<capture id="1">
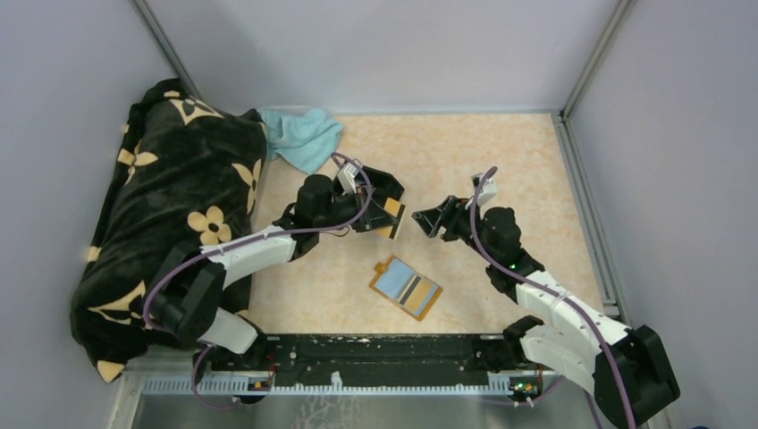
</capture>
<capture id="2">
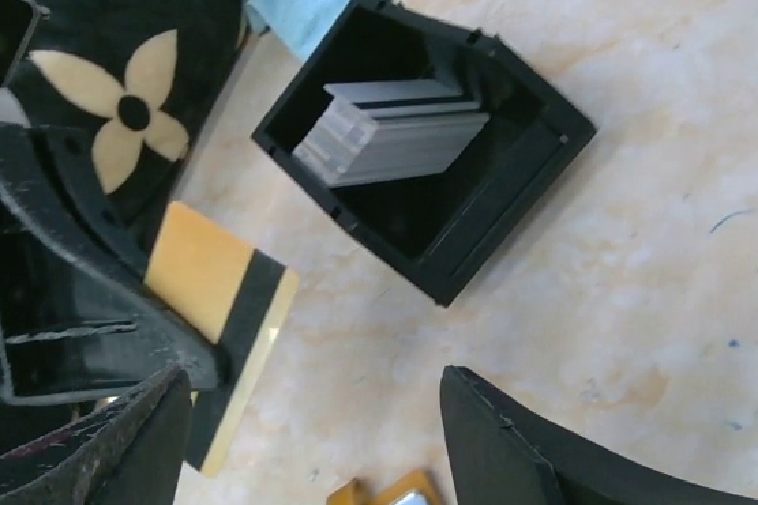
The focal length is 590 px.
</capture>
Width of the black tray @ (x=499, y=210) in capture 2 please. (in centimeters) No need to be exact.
About 12 cm.
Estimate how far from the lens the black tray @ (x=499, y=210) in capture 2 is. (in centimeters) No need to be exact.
About 31 cm.
